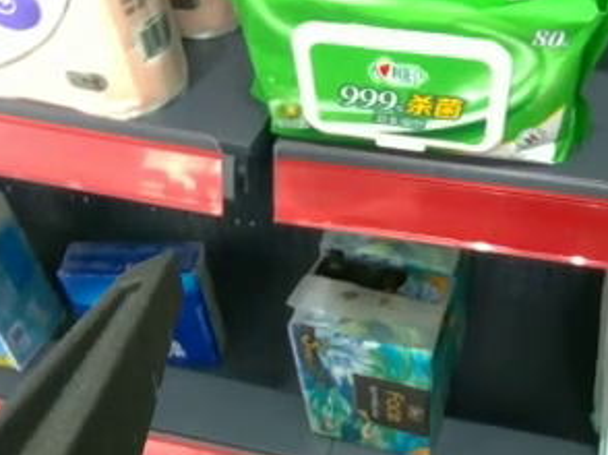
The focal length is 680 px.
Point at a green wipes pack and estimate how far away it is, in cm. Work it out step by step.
Position in the image: (427, 46)
Edge pixels: (246, 36), (597, 58)
Apparent span = √((597 - 246)² + (58 - 36)²) = 352 px
True span ≈ 18.6 cm
Distance = focal length · true span / apparent span = 680 · 18.6 / 352 = 35.9 cm
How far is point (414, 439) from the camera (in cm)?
67.1
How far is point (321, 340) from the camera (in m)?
0.591
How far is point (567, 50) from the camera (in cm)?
34.1
